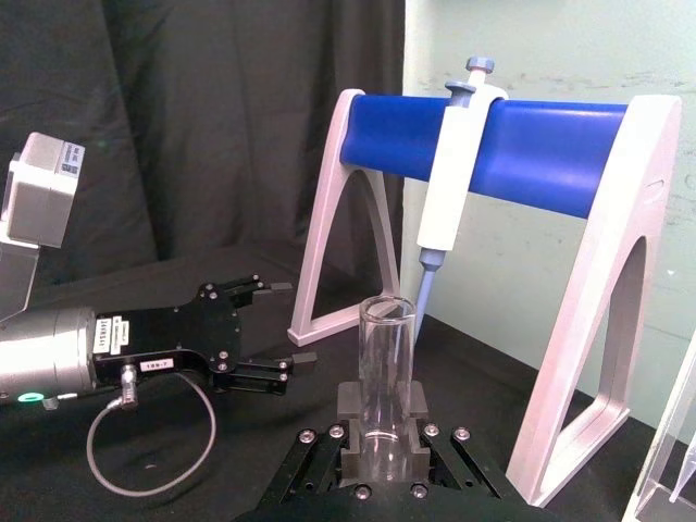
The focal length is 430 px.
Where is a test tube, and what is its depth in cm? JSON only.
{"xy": [387, 318], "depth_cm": 13.2}
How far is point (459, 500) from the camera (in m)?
0.094
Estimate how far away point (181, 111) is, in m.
0.650
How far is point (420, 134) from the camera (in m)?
0.367
